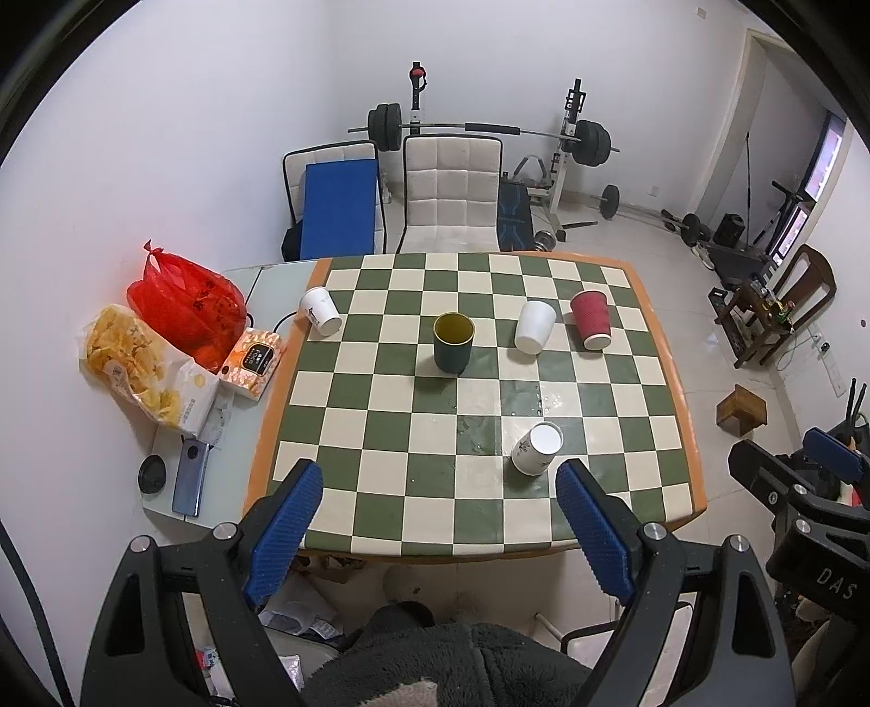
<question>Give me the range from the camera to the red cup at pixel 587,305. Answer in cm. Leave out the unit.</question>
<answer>64.9</answer>
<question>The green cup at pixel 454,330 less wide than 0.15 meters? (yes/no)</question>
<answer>Yes.</answer>
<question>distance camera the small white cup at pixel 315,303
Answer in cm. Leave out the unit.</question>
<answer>65.4</answer>
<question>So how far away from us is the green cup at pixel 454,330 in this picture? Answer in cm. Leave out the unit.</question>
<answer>60.1</answer>
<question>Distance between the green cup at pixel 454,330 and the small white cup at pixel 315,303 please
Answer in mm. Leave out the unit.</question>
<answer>298</answer>
